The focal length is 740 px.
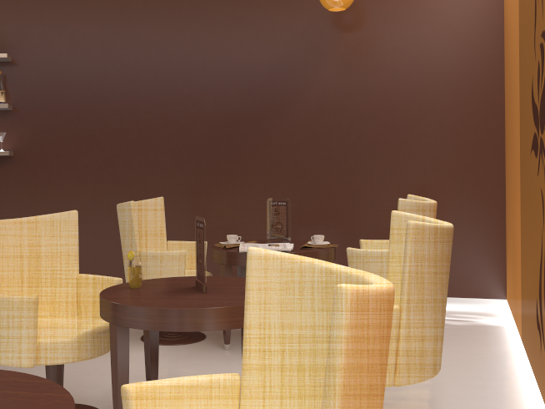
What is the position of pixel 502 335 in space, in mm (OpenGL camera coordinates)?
(1651, -938, -5493)

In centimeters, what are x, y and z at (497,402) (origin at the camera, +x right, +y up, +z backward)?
(116, -102, -395)

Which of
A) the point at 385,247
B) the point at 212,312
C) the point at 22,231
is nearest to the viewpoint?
the point at 212,312

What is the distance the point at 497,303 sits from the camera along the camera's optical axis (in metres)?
6.47

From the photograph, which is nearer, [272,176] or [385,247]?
[385,247]

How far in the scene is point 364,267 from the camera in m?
5.04

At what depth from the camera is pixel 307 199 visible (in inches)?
262

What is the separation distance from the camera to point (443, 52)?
6360 mm

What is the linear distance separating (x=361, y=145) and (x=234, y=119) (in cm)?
116

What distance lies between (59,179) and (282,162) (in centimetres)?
206

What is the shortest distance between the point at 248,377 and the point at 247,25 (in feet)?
16.7

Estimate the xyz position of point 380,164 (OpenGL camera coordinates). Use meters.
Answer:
(0.94, 0.35, -6.53)

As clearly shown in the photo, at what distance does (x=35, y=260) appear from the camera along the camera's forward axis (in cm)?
387

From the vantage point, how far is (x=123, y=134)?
676 centimetres

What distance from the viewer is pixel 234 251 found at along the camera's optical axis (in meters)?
4.91

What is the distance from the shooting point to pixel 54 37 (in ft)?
21.9

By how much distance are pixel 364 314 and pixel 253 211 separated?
210 inches

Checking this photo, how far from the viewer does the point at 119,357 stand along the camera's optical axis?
10.1 ft

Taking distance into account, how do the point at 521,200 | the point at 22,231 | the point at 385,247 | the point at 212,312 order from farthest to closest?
the point at 385,247
the point at 521,200
the point at 22,231
the point at 212,312

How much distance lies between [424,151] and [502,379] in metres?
2.53

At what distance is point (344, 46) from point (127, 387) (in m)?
5.10

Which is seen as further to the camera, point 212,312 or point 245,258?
point 245,258

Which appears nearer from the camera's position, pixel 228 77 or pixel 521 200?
pixel 521 200
